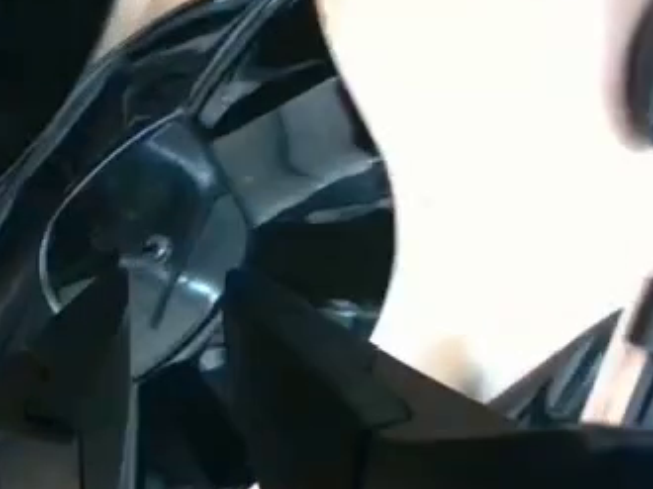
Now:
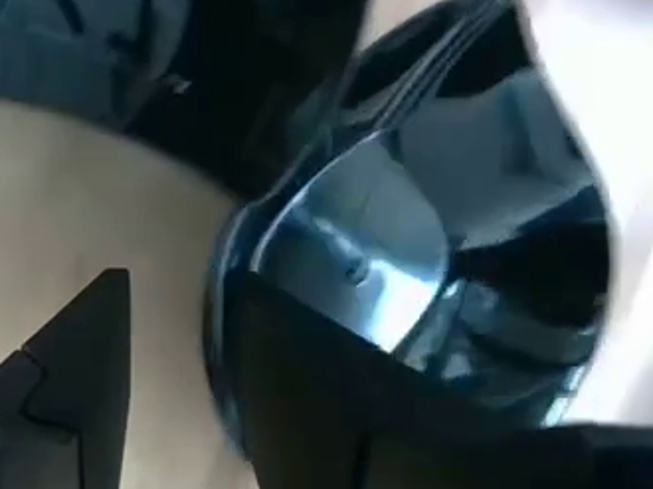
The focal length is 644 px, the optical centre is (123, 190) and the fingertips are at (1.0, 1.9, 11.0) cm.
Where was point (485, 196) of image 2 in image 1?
[261, 179]
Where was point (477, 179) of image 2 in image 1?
[256, 165]
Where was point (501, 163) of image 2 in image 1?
[272, 153]
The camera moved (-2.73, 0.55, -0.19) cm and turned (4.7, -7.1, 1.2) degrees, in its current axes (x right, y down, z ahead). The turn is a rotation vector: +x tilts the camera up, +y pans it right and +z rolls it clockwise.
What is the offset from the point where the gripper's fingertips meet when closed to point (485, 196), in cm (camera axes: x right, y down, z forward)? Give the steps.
Match in image 1: (261, 179)
Lens distortion: small
Corrected for the turn = (261, 179) rotated by (-4.7, 7.1, -1.2) degrees = (348, 229)
Disparity in x = 348 − 485 = -137 px
Pixels from centre = 348 − 123 = 225 px
Depth = (focal length × move right − pixels from centre × move ahead) ÷ disparity = (644 × (-2.73) − 225 × (-0.19)) ÷ (-137) = (-1758.12 − (-42.75)) ÷ (-137) = -1715.37 ÷ (-137) = 12.5 cm
Right of the camera = (x − centre x) × depth ÷ focal length = (485 − 123) × 12.5 ÷ 644 = 7.0 cm
Down from the camera = (y − centre y) × depth ÷ focal length = (196 − 190) × 12.5 ÷ 644 = 0.1 cm
Offset = (right, down, depth) − fingertips = (7.0, 0.1, 12.5) − (1.0, 1.9, 11.0) = (6.0, -1.8, 1.5) cm
Between the fingers? no
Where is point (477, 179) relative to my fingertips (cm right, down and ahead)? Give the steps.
Match in image 1: (256, 165)
Lens distortion: small
Corrected for the turn = (256, 165) rotated by (-4.7, 7.1, -1.2) degrees = (342, 214)
Disparity in x = 342 − 477 = -135 px
Pixels from centre = 342 − 123 = 219 px
Depth = (focal length × move right − pixels from centre × move ahead) ÷ disparity = (644 × (-2.73) − 219 × (-0.19)) ÷ (-135) = (-1758.12 − (-41.61)) ÷ (-135) = -1716.51 ÷ (-135) = 12.7 cm
Right of the camera = (x − centre x) × depth ÷ focal length = (477 − 123) × 12.7 ÷ 644 = 7.0 cm
Down from the camera = (y − centre y) × depth ÷ focal length = (179 − 190) × 12.7 ÷ 644 = -0.2 cm
Offset = (right, down, depth) − fingertips = (7.0, -0.2, 12.7) − (1.0, 1.9, 11.0) = (6.0, -2.1, 1.7) cm
Between the fingers? no
